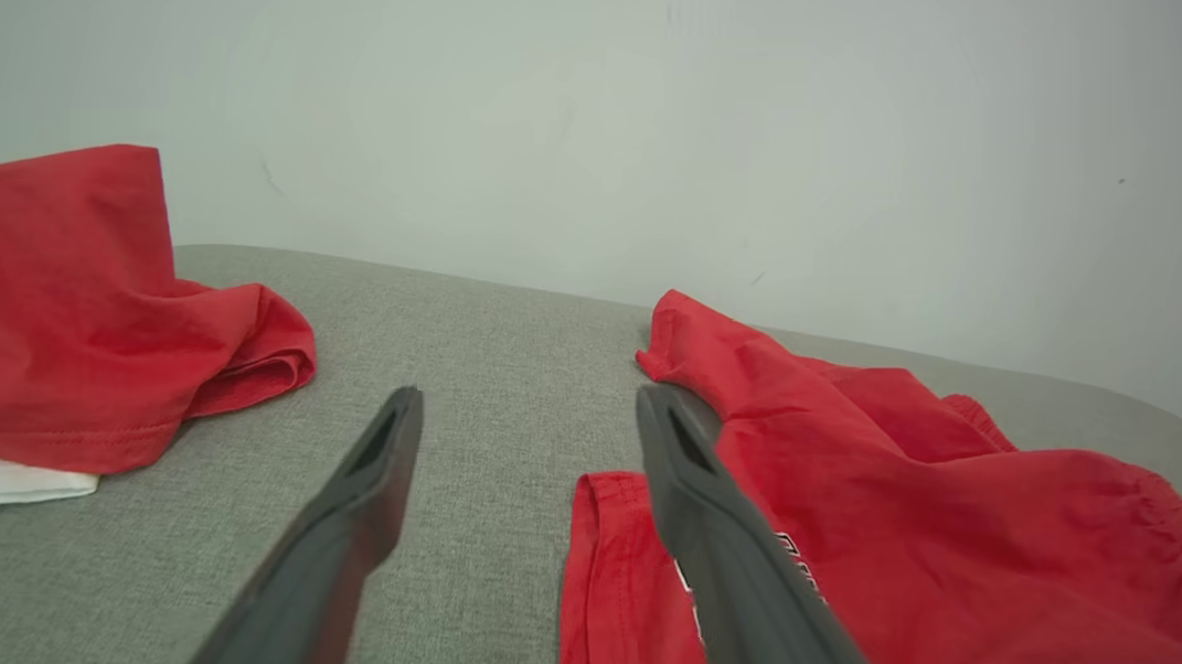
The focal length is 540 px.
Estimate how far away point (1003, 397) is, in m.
0.394
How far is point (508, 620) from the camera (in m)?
0.182
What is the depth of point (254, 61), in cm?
52.1
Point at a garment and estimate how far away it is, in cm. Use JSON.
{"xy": [64, 351], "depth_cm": 20.7}
